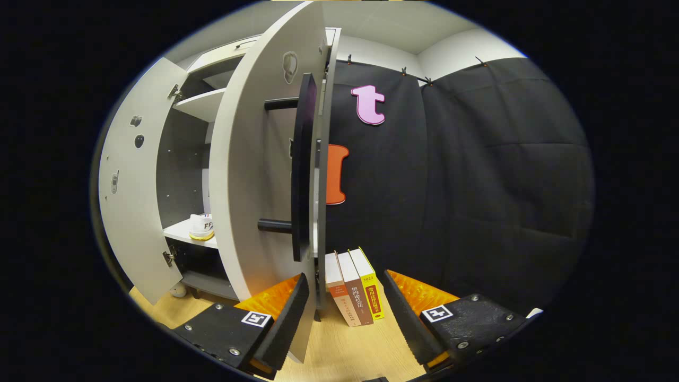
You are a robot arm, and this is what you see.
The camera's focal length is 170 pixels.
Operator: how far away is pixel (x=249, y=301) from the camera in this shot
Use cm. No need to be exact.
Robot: approximately 8 cm
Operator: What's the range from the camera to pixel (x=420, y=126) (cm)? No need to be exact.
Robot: approximately 82 cm
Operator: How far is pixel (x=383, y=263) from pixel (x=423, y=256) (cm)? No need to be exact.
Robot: approximately 25 cm
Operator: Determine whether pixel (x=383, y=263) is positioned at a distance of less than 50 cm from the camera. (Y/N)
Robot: N
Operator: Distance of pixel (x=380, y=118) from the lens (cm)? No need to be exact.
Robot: approximately 81 cm
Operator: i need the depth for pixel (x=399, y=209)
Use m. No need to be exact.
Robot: approximately 0.86 m
